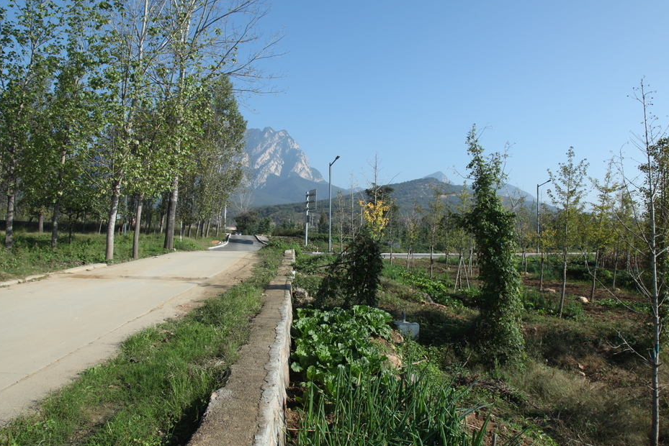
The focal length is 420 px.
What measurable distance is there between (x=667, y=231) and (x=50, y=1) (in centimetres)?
1794

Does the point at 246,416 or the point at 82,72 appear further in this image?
the point at 82,72

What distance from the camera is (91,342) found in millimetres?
4932

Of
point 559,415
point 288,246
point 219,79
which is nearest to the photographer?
point 559,415

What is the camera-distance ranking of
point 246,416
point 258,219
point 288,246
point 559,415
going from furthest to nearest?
point 258,219
point 288,246
point 559,415
point 246,416

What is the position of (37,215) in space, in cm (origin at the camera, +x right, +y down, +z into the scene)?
(-2023, -50, 2866)

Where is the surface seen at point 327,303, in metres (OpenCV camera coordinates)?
(-0.14, 1.52, 7.88)

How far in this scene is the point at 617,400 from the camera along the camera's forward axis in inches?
229

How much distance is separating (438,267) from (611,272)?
8166mm

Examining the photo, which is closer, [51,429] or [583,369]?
[51,429]

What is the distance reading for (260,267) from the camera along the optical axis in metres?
12.8

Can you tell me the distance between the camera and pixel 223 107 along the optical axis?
32880mm

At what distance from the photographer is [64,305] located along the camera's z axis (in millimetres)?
6944

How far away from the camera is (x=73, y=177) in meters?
14.8

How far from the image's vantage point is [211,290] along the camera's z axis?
8852mm

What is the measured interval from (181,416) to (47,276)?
351 inches

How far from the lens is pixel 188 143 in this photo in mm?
15478

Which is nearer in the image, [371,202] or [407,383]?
[407,383]

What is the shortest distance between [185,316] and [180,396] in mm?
3215

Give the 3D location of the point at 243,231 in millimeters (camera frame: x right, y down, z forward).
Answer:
(-15960, 1613, 73743)

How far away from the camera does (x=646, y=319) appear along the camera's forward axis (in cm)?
854

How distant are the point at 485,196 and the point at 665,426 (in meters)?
4.28

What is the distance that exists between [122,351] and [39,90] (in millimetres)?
14436
